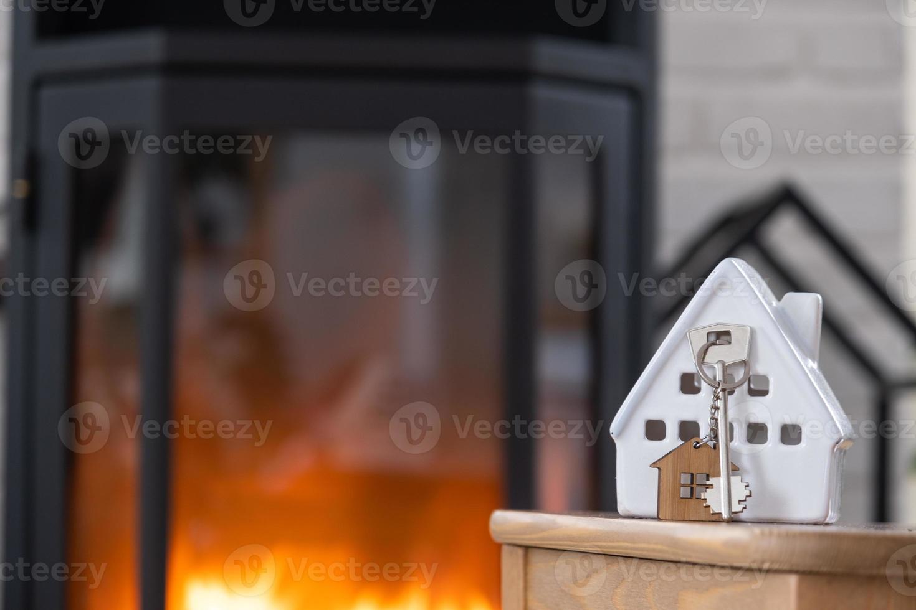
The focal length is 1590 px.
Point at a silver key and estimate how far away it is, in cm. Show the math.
Location: (720, 356)
Edge pixels: (720, 323), (725, 520)
Size in the image = √((725 - 720)² + (520 - 323)²) = 197 px
Physical size ≈ 7.9 cm
Depth = focal length · physical size / size in the image = 1590 · 7.9 / 197 = 63.8 cm
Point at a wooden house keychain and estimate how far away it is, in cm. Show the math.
Location: (710, 450)
Edge pixels: (693, 520), (726, 323)
Size in the image = √((726 - 693)² + (520 - 323)²) = 200 px
Physical size ≈ 8.0 cm
Depth = focal length · physical size / size in the image = 1590 · 8.0 / 200 = 63.6 cm
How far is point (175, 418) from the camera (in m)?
0.941
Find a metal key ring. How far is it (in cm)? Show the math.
Location: (710, 379)
Edge pixels: (696, 356), (742, 385)
Size in the image = √((742 - 696)² + (385 - 356)²) = 54 px
Physical size ≈ 2.2 cm
Depth = focal length · physical size / size in the image = 1590 · 2.2 / 54 = 64.8 cm
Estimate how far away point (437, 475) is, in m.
0.959
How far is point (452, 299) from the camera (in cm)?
96.5
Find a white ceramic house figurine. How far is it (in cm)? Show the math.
Location: (758, 411)
Edge pixels: (706, 510), (769, 288)
Size in the image = √((769 - 706)² + (510 - 288)²) = 231 px
Physical size ≈ 9.3 cm
Depth = focal length · physical size / size in the image = 1590 · 9.3 / 231 = 64.0 cm
